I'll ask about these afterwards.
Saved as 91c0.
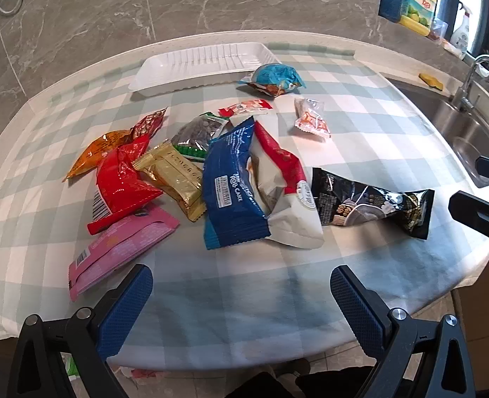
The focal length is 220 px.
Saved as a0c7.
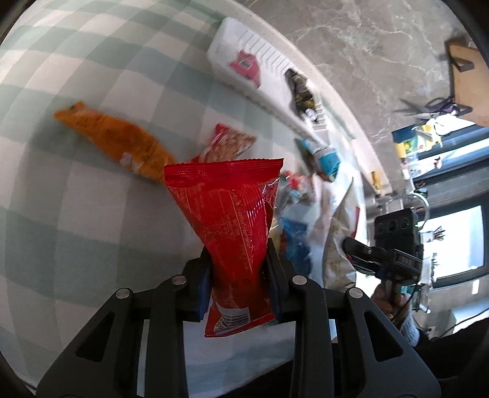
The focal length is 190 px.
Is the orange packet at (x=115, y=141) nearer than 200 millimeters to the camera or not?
Yes.

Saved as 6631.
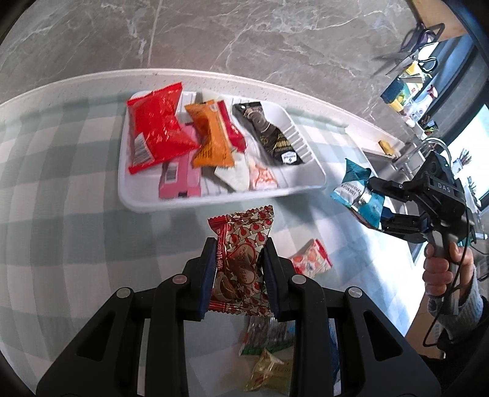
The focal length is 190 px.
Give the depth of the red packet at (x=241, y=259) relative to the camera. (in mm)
Roughly 110 millimeters.

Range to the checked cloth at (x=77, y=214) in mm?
Roughly 147 millimeters.

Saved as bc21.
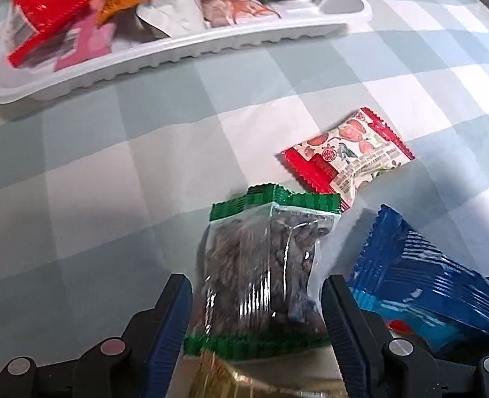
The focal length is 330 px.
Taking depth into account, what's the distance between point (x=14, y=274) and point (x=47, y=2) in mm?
Roughly 168 millimeters.

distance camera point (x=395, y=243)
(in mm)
Roughly 144 millimeters.

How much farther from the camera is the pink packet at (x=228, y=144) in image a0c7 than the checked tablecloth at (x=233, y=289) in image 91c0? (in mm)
26 millimeters.

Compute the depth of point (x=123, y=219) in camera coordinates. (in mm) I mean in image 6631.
Roughly 168 millimeters.

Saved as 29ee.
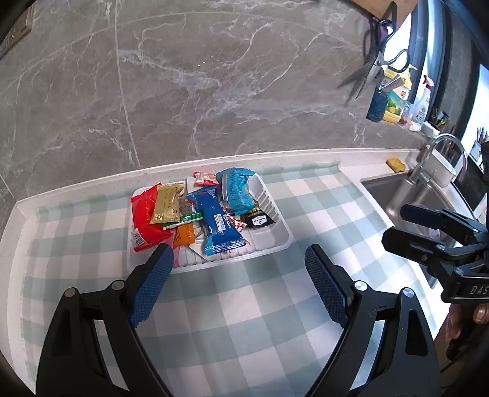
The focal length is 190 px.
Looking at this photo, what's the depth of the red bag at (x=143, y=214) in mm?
Roughly 280 millimeters.

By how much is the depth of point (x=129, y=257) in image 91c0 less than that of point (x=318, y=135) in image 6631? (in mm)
247 millimeters.

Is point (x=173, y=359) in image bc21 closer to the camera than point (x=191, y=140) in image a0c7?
Yes.

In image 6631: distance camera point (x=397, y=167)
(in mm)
Roughly 700 millimeters.

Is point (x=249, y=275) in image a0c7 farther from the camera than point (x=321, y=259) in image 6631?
No.

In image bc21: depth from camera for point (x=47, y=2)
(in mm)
Roughly 160 millimeters.

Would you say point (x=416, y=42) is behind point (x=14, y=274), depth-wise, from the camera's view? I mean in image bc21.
Yes.

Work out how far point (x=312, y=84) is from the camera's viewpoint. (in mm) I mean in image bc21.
Roughly 208 millimeters.

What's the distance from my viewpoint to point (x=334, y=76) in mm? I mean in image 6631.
Roughly 323 millimeters.

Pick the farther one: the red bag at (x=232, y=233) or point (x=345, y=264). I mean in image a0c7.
Point (x=345, y=264).

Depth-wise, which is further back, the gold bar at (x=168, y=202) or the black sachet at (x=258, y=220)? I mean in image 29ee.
The black sachet.

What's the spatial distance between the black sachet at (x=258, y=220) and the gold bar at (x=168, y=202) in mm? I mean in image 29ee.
Roughly 159 millimeters.

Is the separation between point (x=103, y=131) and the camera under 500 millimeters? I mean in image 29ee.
Yes.

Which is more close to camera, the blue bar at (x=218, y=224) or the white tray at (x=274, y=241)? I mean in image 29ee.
The blue bar.

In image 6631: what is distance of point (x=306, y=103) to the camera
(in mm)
Roughly 371 millimeters.

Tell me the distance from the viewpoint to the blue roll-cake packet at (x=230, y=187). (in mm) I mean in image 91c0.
Roughly 169 millimeters.

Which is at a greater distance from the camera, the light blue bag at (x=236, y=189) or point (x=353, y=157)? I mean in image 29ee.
Point (x=353, y=157).

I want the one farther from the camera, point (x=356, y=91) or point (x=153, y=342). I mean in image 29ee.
Point (x=356, y=91).

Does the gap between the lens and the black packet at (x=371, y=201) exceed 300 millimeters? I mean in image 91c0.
No.

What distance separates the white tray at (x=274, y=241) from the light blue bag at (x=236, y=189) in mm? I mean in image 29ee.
Roughly 117 millimeters.

